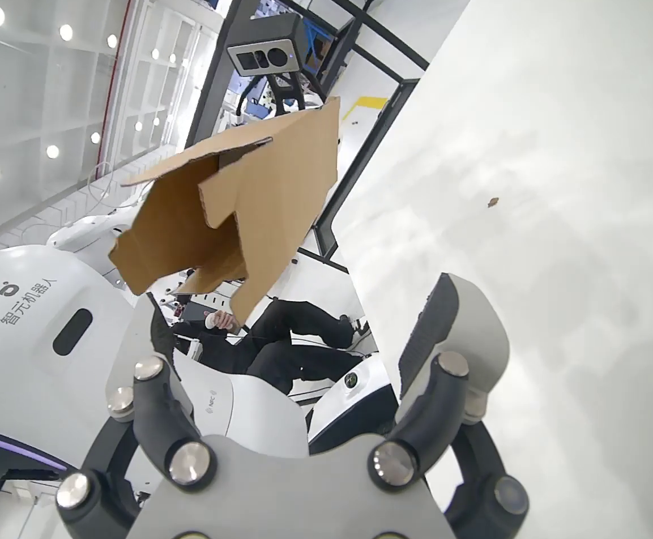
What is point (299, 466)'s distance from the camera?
0.06 metres

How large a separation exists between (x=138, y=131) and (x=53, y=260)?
5.95 metres

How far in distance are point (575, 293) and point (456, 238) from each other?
151 mm

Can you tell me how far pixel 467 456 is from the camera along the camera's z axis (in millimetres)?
78

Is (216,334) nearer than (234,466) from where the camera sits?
No

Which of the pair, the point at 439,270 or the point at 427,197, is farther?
the point at 427,197

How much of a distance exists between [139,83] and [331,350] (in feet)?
19.38

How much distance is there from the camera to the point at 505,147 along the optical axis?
13.73 inches

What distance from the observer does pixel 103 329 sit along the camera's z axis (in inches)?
13.32

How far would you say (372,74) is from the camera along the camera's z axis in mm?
2891

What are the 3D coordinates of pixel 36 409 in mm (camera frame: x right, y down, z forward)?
(-302, 147, 244)

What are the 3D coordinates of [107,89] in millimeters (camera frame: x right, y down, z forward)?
(-3622, -2973, 3970)

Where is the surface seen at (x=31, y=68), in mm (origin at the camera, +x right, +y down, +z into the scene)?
(-3535, -2438, 2642)

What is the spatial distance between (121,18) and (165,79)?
1103 mm

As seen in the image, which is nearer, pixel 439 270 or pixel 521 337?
pixel 521 337

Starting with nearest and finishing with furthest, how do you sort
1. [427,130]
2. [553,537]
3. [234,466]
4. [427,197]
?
[234,466], [553,537], [427,197], [427,130]

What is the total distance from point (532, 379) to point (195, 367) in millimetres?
449

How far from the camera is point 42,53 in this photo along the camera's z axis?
105.73 inches

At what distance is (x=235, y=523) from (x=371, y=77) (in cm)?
351.7

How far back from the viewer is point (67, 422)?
0.27m

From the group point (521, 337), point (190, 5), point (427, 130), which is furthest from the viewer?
point (190, 5)

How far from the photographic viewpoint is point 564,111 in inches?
11.49

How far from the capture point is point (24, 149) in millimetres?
2984
